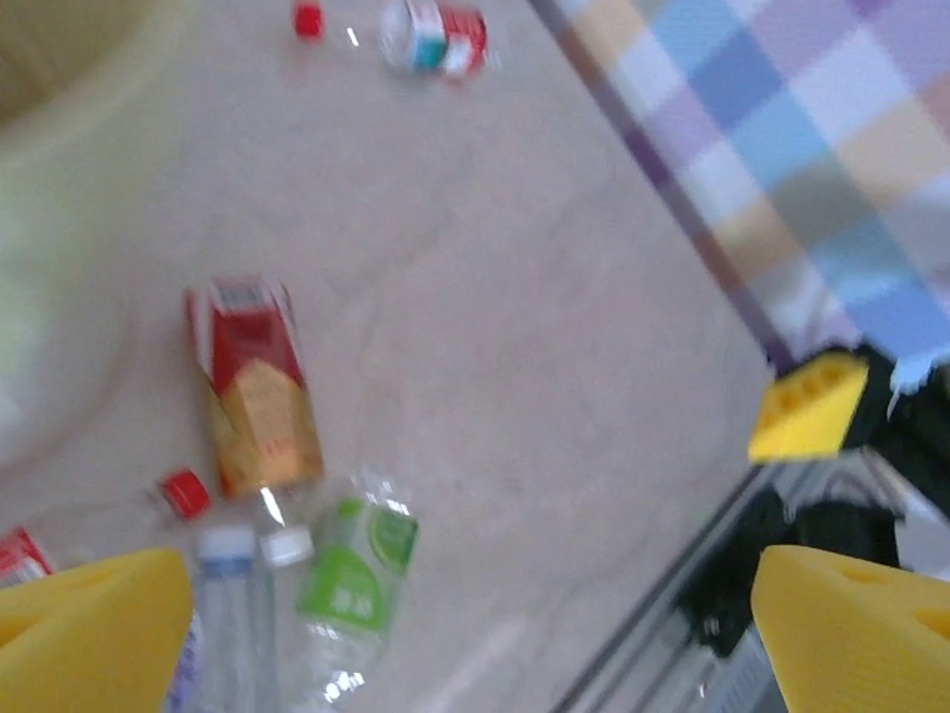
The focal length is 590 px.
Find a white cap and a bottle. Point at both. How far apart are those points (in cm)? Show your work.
White cap: pixel (288, 545), depth ≈ 35.7 cm
Bottle: pixel (70, 535), depth ≈ 33.5 cm
Offset in the image plane ≈ 12.2 cm
Depth offset = 35.7 - 33.5 = 2.2 cm
Total distance = sqrt(offset in the image plane^2 + depth offset^2) = sqrt(12.2^2 + 2.2^2) = 12.4 cm
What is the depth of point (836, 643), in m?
0.074
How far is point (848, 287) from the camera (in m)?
0.702
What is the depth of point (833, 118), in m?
0.644
